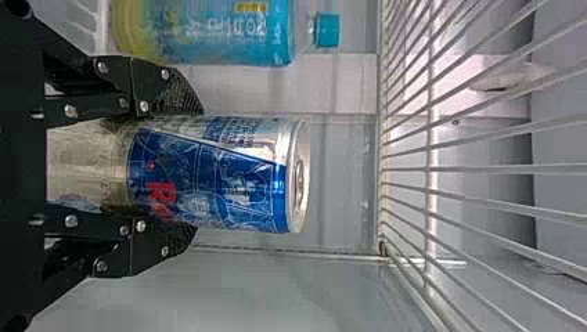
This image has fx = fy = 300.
Input: the depth at the can at (215,173) (centimetres)?
Output: 12.4 cm
Input: closest to cam between the spot at (404,230) and the spot at (65,251)?
Output: The spot at (65,251)
Input: The spot at (461,136) and the can at (215,173): distance (centimetres)?
Output: 40.0 cm
Input: Give me the depth of the spot at (348,61). I need it in centimetres.
Output: 41.4 cm
